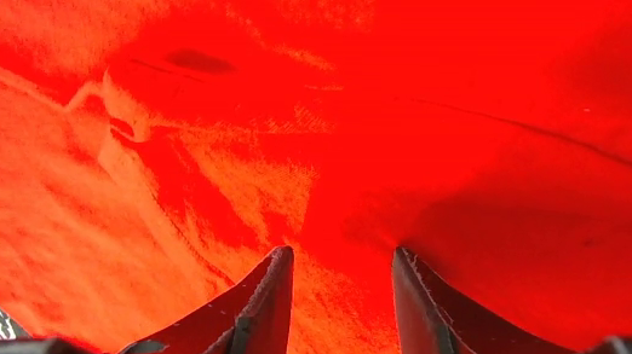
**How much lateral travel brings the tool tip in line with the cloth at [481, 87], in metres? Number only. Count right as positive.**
+0.036

